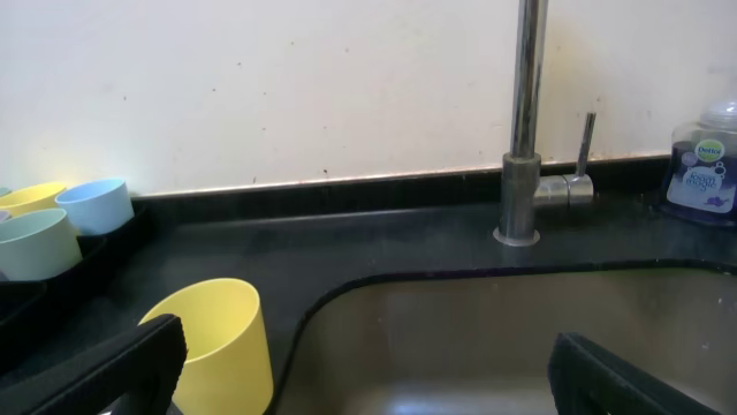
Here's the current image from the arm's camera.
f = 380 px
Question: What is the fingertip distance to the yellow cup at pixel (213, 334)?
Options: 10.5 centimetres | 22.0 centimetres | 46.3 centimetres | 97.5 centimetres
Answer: 22.0 centimetres

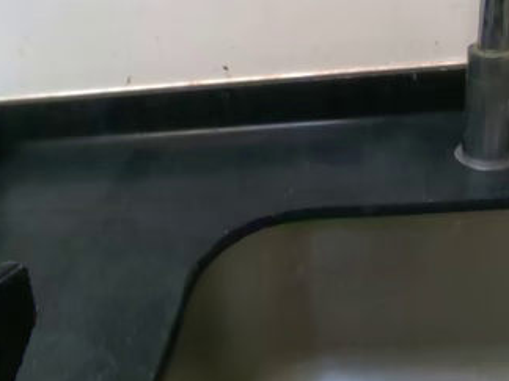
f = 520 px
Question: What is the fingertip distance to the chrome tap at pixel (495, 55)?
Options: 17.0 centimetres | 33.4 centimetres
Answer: 33.4 centimetres

